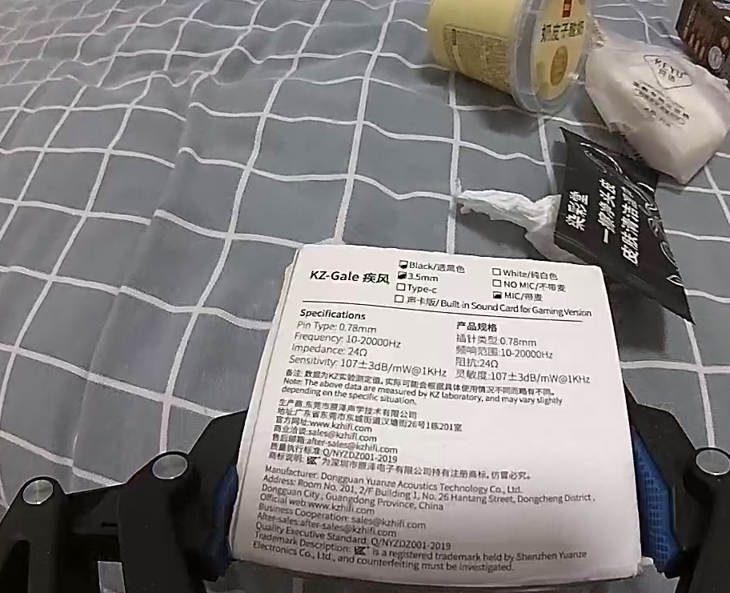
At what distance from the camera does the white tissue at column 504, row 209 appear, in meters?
Close to 0.197 meters.

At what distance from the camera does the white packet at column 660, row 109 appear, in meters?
Close to 0.200 meters.

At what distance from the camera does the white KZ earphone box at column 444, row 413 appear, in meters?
Close to 0.084 meters.

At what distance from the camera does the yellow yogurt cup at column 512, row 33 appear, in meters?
Close to 0.196 meters.

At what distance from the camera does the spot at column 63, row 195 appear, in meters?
Close to 0.213 meters.

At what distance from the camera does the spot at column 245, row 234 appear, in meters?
Close to 0.197 meters.

